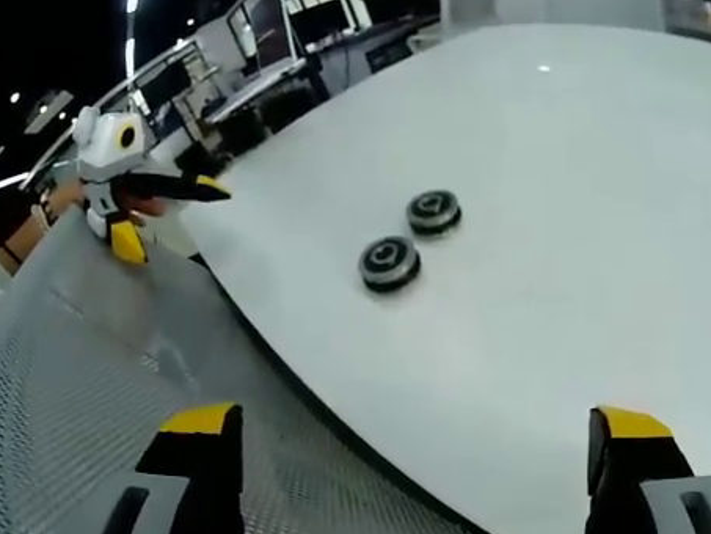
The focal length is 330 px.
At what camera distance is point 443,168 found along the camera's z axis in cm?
31.2

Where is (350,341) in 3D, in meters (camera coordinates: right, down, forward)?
(-0.004, 0.049, 0.215)

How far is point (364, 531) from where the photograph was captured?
12.7cm

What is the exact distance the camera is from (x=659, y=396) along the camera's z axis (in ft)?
0.333

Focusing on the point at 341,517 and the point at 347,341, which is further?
the point at 347,341

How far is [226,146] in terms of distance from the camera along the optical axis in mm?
3582

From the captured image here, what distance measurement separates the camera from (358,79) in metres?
2.031

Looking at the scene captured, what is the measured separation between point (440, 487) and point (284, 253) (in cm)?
24.7

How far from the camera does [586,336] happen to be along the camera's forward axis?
0.145 m

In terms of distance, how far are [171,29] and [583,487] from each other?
623.8 centimetres

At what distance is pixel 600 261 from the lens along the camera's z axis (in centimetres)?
16.9

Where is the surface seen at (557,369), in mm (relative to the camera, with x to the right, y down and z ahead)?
(102, 55, 142)

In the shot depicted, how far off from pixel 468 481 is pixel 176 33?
242.61 inches

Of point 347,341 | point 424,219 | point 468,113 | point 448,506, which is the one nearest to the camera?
point 448,506

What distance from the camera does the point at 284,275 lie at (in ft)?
0.970

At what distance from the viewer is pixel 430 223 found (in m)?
0.236

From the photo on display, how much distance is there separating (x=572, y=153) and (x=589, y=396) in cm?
23.4

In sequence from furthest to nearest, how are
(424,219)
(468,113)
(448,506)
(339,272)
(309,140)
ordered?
(309,140) > (468,113) > (339,272) > (424,219) > (448,506)

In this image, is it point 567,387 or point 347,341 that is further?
point 347,341

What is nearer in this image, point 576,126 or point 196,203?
point 576,126

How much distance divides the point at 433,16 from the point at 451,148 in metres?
2.407

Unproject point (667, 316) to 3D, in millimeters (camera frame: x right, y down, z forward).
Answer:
(172, 32, 123)

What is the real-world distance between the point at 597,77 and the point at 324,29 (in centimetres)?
272.1
